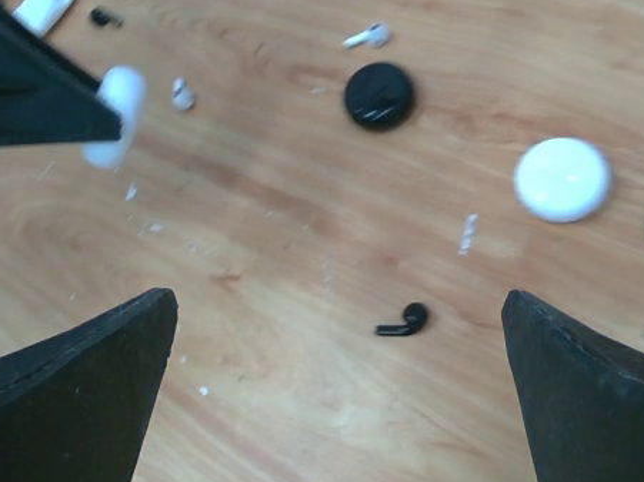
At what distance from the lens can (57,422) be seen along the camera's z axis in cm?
9.7

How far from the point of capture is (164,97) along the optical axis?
449mm

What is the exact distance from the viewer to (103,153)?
0.844 feet

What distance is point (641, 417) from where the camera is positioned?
3.04 inches

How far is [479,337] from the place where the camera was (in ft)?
0.985

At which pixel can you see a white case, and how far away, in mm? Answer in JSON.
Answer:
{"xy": [563, 176], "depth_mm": 295}

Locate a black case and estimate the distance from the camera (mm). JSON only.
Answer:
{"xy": [380, 96], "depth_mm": 354}

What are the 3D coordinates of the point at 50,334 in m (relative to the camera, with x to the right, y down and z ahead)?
(-0.190, 0.066, 0.404)

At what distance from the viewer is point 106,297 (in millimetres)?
399

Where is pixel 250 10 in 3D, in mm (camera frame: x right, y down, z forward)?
(-57, -187, 450)

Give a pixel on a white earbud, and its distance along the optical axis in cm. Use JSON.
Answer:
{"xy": [366, 36], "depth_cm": 39.3}

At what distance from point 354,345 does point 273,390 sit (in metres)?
0.055

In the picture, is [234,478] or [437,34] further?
[437,34]

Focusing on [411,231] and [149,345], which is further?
[411,231]

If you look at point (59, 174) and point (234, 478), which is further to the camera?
point (59, 174)

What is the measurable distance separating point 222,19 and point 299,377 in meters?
0.301

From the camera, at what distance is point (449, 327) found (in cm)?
30.8

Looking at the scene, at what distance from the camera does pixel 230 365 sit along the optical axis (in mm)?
347

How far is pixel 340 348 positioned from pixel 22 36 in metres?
0.232

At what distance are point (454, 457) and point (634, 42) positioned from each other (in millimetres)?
270
